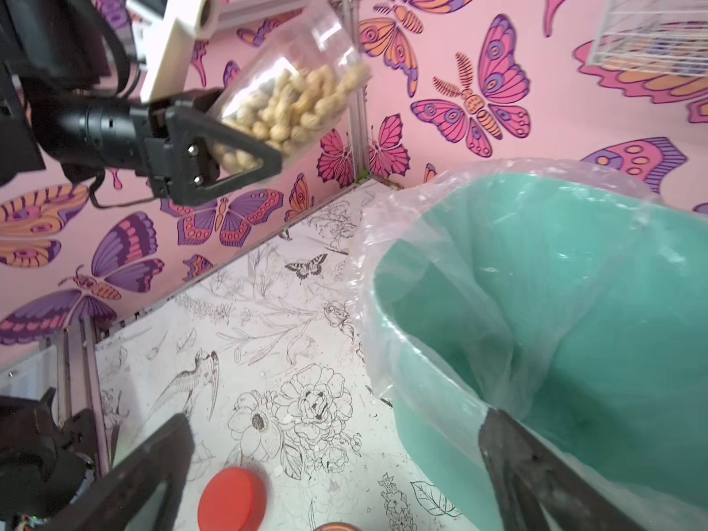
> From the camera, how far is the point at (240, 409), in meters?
Around 0.428 m.
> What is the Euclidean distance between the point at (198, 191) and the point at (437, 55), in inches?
Around 20.8 in.
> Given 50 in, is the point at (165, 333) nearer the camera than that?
Yes.
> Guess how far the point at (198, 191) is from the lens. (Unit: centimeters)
Around 21.8 cm.
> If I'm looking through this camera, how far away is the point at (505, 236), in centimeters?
Around 31.7 cm.
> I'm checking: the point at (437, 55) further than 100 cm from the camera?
No.
